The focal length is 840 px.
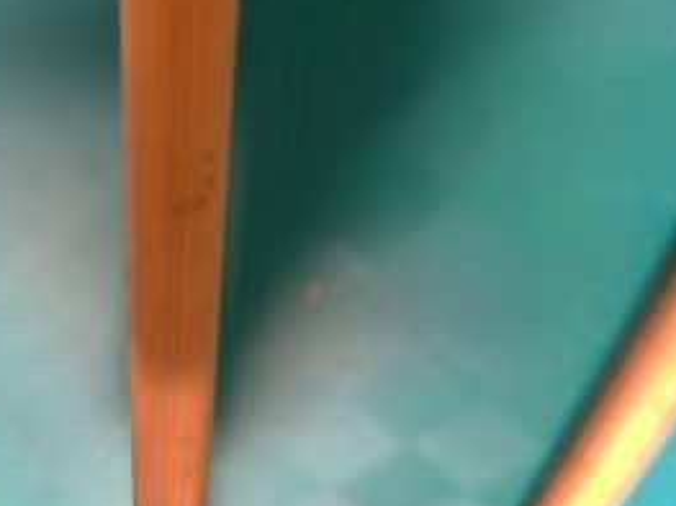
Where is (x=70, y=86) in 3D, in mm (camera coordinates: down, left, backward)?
(-16, 25, -77)

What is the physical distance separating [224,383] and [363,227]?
0.03m

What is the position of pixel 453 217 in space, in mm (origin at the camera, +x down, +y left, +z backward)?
(-4, -11, -90)

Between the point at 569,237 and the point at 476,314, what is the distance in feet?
0.04

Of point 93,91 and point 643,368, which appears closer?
point 93,91

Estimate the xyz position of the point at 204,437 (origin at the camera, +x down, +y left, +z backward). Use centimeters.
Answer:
(2.4, 1.7, -10.6)

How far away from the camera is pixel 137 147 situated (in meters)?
0.08

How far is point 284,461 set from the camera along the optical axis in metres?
0.11

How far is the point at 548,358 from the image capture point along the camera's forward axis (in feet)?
0.34

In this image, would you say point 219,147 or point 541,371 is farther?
point 541,371

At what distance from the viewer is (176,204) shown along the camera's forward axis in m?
0.09

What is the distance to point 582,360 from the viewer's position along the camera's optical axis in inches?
4.06

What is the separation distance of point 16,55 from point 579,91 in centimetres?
5.2

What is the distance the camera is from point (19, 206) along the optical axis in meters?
0.08

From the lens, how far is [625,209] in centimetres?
9.2

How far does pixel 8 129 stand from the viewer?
0.257 feet

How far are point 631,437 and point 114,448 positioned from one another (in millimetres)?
65

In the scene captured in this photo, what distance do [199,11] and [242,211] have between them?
22 millimetres

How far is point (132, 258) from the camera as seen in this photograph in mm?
89
